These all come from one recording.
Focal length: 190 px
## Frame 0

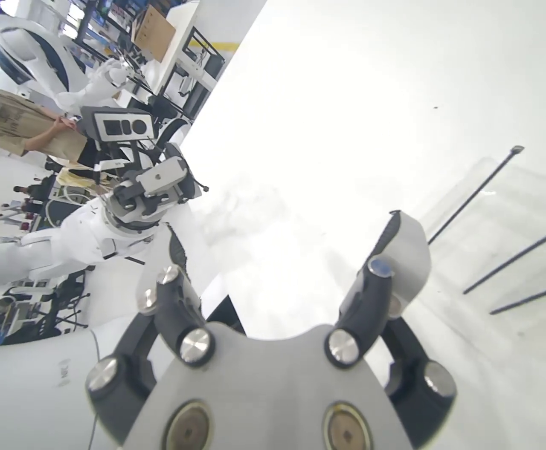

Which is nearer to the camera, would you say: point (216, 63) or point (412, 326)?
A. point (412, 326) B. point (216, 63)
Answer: A. point (412, 326)
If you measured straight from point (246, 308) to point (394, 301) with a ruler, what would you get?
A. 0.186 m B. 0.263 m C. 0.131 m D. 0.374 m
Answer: B. 0.263 m
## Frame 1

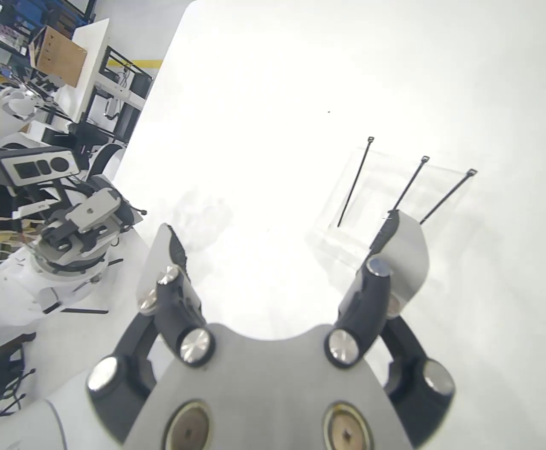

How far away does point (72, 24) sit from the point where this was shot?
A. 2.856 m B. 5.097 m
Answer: A. 2.856 m
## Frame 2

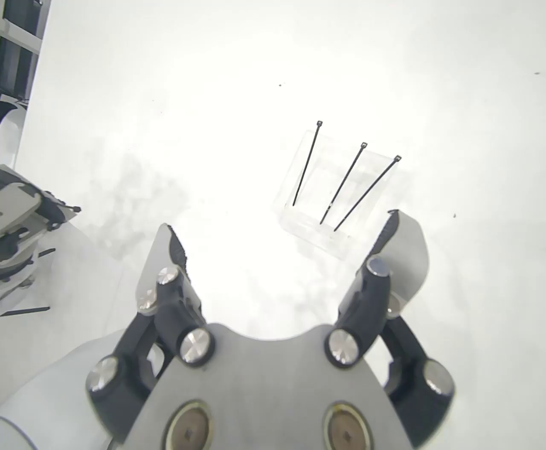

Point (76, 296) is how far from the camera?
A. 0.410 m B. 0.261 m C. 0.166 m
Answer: A. 0.410 m
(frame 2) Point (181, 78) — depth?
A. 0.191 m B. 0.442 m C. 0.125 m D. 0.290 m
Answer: D. 0.290 m
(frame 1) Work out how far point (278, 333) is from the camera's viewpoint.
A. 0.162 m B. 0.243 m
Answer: B. 0.243 m
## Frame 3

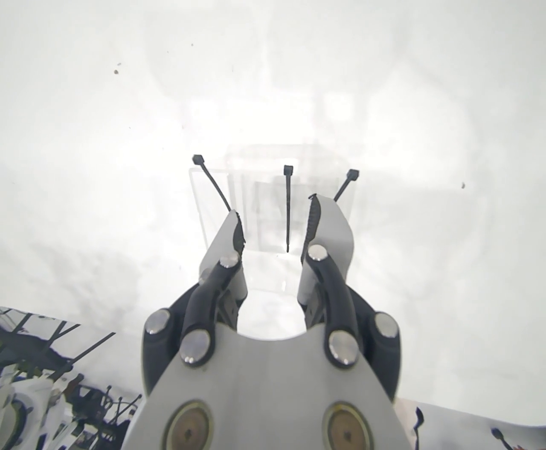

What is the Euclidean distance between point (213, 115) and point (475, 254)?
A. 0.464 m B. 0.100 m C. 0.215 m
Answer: C. 0.215 m
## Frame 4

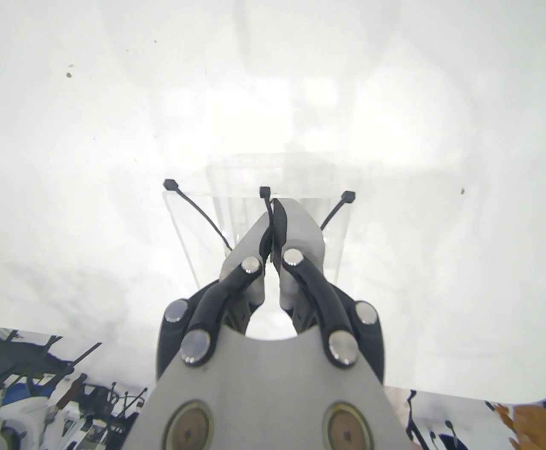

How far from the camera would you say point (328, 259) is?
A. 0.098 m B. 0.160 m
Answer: B. 0.160 m
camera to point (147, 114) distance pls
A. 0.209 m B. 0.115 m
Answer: B. 0.115 m
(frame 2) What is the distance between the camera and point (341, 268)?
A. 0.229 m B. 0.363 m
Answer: A. 0.229 m
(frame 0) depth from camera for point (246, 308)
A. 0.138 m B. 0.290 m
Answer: B. 0.290 m
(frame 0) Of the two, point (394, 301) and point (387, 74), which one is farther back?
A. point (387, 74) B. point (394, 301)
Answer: A. point (387, 74)
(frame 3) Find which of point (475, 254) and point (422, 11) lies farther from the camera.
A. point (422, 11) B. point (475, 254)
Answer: B. point (475, 254)
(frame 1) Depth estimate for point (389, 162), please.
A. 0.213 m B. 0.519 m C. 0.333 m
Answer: A. 0.213 m
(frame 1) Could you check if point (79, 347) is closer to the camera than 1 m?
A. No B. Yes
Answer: A. No
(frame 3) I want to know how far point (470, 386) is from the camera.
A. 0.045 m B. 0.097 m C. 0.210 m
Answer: C. 0.210 m
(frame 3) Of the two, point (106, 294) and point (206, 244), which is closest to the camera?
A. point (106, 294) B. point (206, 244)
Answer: B. point (206, 244)
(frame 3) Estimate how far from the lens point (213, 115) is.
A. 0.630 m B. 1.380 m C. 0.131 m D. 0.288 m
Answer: C. 0.131 m
